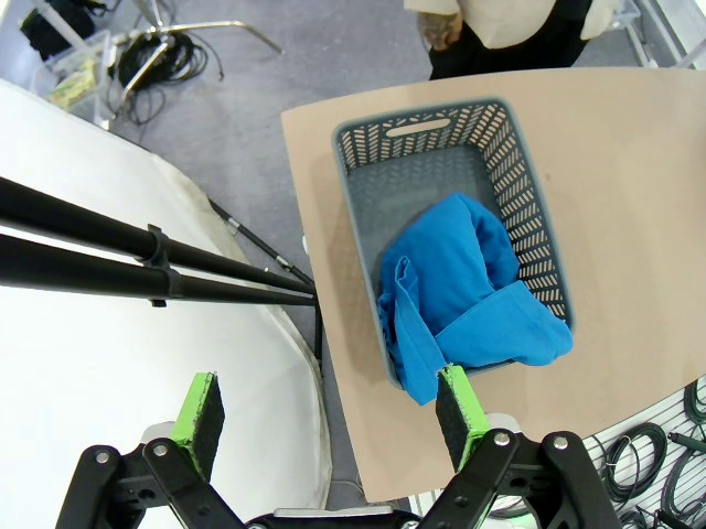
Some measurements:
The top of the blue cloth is 0.174 m above the table.
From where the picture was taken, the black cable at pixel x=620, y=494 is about 0.608 m away.
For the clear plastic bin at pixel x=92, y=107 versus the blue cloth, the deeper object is the clear plastic bin.
